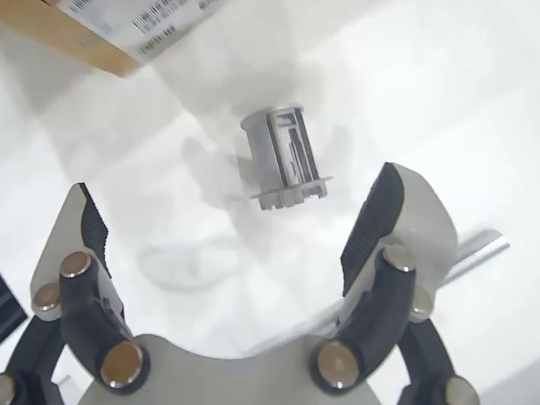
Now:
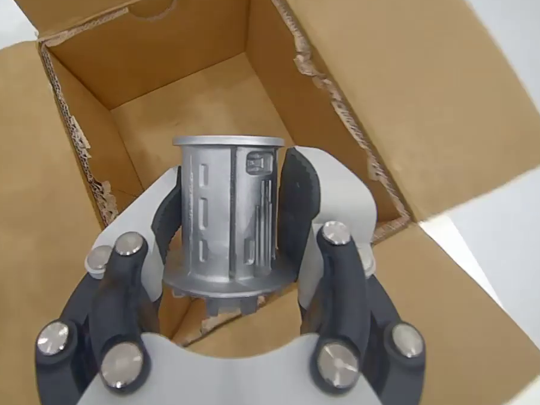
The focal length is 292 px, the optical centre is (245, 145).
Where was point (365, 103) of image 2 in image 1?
out of view
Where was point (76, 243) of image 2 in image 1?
out of view
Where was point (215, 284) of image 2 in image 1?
moved
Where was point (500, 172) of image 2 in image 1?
out of view
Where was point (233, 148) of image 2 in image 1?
moved
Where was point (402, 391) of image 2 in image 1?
on the gripper
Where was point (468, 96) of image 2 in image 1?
out of view
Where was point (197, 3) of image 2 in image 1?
out of view
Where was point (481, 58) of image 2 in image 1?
out of view
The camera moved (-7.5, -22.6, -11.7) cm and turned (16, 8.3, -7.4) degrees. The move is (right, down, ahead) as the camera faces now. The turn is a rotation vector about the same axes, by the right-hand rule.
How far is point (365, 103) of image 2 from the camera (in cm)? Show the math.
Match in image 1: out of view, so can't triangulate
Estimated depth ≈ 25.1 cm
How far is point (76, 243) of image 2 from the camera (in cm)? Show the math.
Match in image 1: out of view, so can't triangulate
Estimated depth ≈ 21.6 cm
